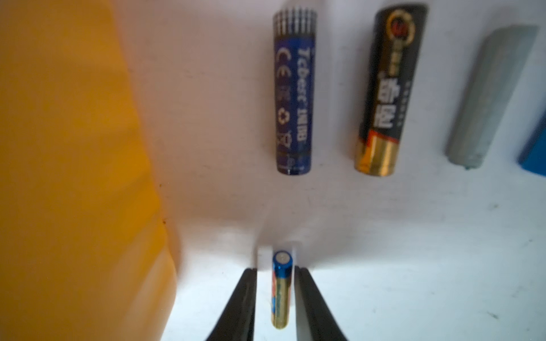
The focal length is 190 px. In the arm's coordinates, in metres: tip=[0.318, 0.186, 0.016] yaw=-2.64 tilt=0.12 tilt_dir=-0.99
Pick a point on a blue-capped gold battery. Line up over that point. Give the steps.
Blue-capped gold battery: pixel (281, 257)
Spot straight below the gripper: (273, 278)
Offset right in the picture ~ 0.004 m
Offset up in the picture ~ 0.009 m
Picture right, in the arm's axes = (cos(yaw), sin(yaw)) = (cos(-2.64), sin(-2.64)) = (-0.877, -0.481)
Picture up, in the arm's axes = (-sin(yaw), cos(yaw)) = (0.481, -0.877)
Move = offset right * picture right + offset up * picture up = 0.004 * (-0.877, -0.481) + 0.009 * (0.481, -0.877) = (0.001, -0.010) m
Target = tip + move = (0.318, 0.186) + (0.001, -0.010) = (0.319, 0.176) m
Length of the move = sqrt(0.001**2 + (-0.010)**2) = 0.010 m
Lined up before moving (within 0.02 m)? 0.010 < 0.02, so yes
